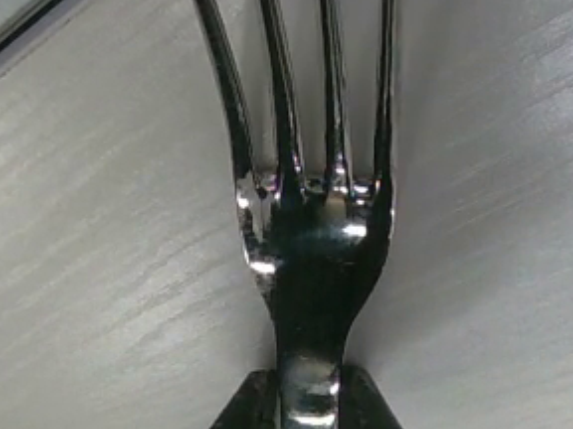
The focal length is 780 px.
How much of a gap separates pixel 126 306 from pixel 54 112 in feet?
0.132

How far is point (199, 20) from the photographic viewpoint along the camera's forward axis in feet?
0.328

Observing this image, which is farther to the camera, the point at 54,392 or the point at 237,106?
the point at 54,392

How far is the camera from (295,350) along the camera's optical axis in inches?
4.88

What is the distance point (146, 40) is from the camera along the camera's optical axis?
106mm

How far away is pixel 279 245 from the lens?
4.54 inches

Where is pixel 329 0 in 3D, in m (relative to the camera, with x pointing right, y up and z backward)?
(0.005, 0.026, -0.097)

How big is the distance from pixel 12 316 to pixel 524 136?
0.098 metres

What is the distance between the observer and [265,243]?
11.6 centimetres

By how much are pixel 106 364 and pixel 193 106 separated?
0.212 feet

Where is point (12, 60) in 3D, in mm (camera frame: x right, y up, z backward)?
(-38, 21, -112)

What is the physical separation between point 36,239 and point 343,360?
0.058m

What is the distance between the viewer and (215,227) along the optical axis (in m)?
0.124

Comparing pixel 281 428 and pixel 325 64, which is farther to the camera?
pixel 281 428

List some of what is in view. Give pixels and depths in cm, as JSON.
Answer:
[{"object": "fork", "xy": [305, 227], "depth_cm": 11.4}]

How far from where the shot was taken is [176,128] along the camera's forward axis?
0.373 ft

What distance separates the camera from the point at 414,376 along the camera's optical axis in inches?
5.49

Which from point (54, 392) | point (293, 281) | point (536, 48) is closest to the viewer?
point (536, 48)
